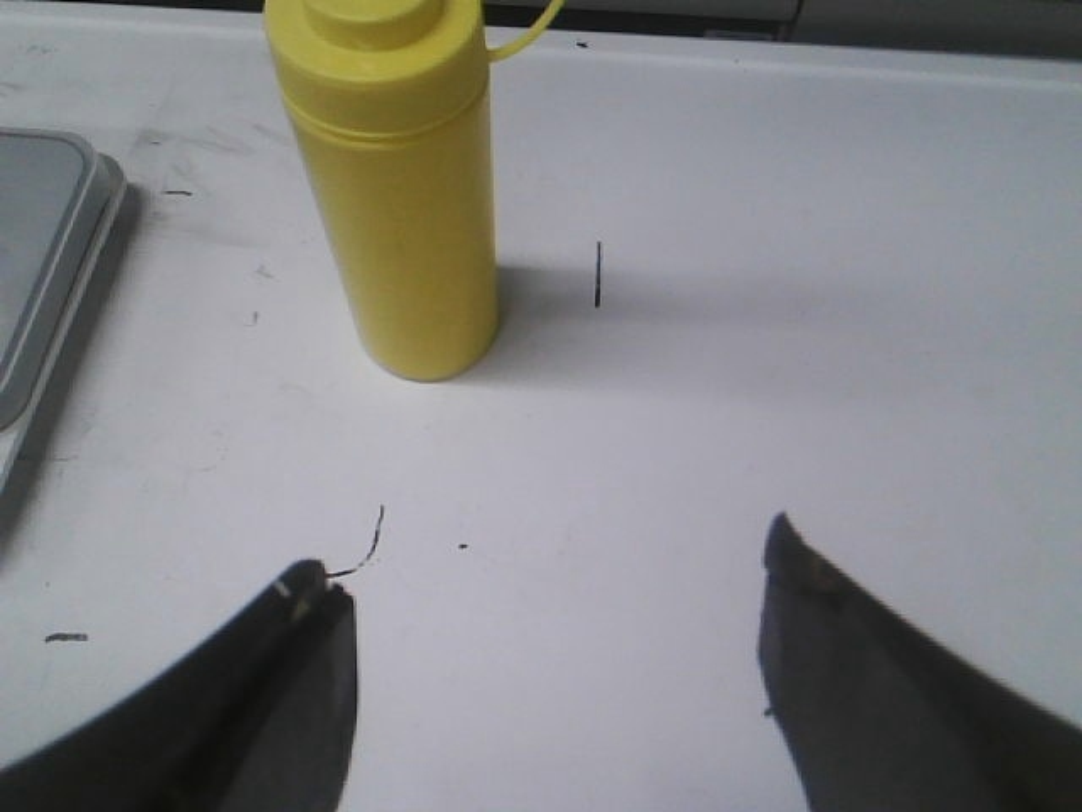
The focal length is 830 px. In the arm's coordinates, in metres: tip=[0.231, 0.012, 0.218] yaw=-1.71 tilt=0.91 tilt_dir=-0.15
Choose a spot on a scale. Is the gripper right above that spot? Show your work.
Scale: pixel (61, 190)
Spot straight below the gripper: (558, 783)
Offset right in the picture ≈ -0.206 m
Offset up in the picture ≈ 0.228 m
Picture right, in the arm's axes = (cos(yaw), sin(yaw)) = (cos(-1.71), sin(-1.71)) = (-0.139, -0.990)
Picture up, in the arm's axes = (-sin(yaw), cos(yaw)) = (0.990, -0.139)
Move = offset right · picture right + offset up · picture up = -0.206 · (-0.139, -0.990) + 0.228 · (0.990, -0.139) = (0.254, 0.172) m
Target = tip + move = (0.231, 0.012) + (0.254, 0.172) = (0.485, 0.184) m
Length of the move = √(0.254² + 0.172²) = 0.307 m
Lined up (within 0.02 m)? 0.307 ≥ 0.02, so no
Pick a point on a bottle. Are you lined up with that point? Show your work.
Bottle: pixel (381, 76)
Spot straight below the gripper: (558, 783)
Offset right in the picture ≈ -0.043 m
Offset up in the picture ≈ 0.153 m
Picture right, in the arm's axes = (cos(yaw), sin(yaw)) = (cos(-1.71), sin(-1.71)) = (-0.139, -0.990)
Picture up, in the arm's axes = (-sin(yaw), cos(yaw)) = (0.990, -0.139)
Move = offset right · picture right + offset up · picture up = -0.043 · (-0.139, -0.990) + 0.153 · (0.990, -0.139) = (0.157, 0.021) m
Target = tip + move = (0.231, 0.012) + (0.157, 0.021) = (0.388, 0.033) m
Length of the move = √(0.157² + 0.021²) = 0.158 m
Lined up (within 0.02 m)? 0.158 ≥ 0.02, so no
